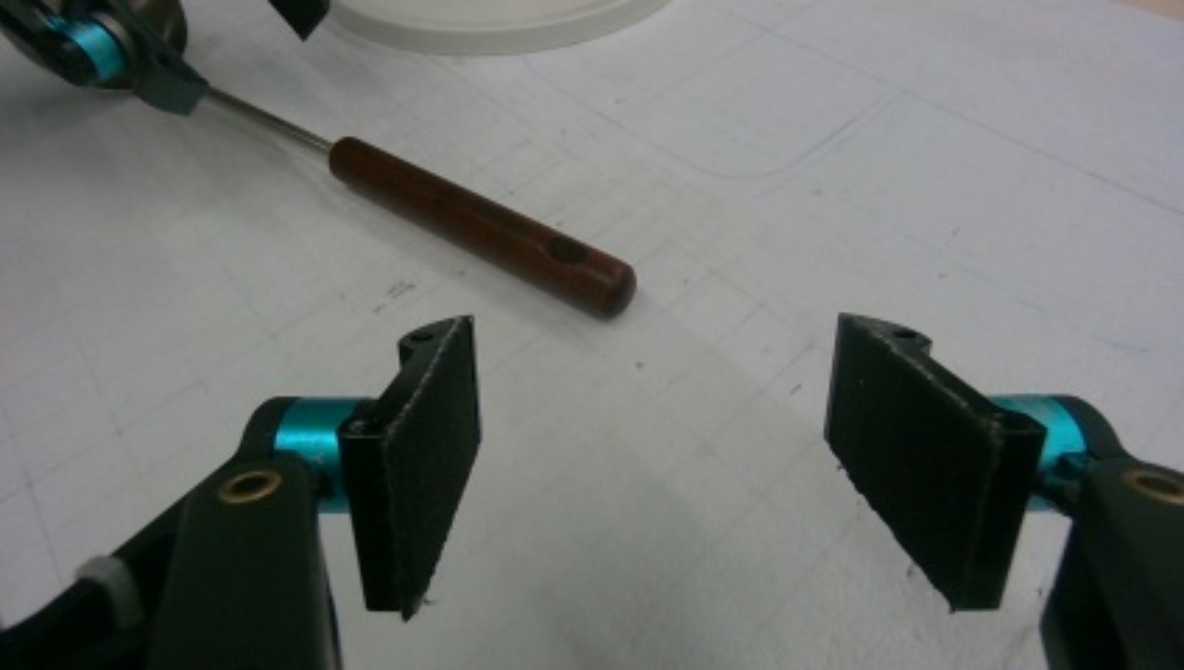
Operator: State whether the thin metal shaft lies to the right or left of the dark brown wooden handle as seen in the image.
Robot: left
Operator: To get to the dark brown wooden handle, does the thin metal shaft need to travel up or down in the frame?
Robot: down
Operator: Hey, quick question: would the dark brown wooden handle be too wide for the gripper if the fingers open to 1.6 inches? (yes/no)
Robot: No.
